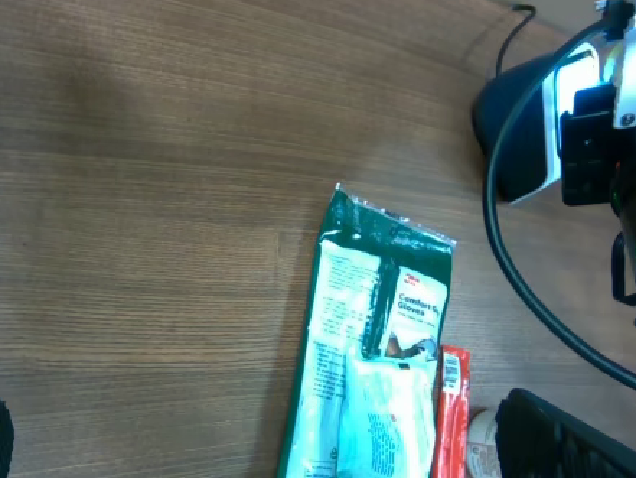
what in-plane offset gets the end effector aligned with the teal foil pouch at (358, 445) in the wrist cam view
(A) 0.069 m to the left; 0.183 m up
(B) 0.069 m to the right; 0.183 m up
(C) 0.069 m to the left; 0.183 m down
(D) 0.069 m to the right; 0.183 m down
D
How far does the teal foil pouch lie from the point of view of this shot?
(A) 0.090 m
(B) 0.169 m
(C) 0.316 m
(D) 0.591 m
C
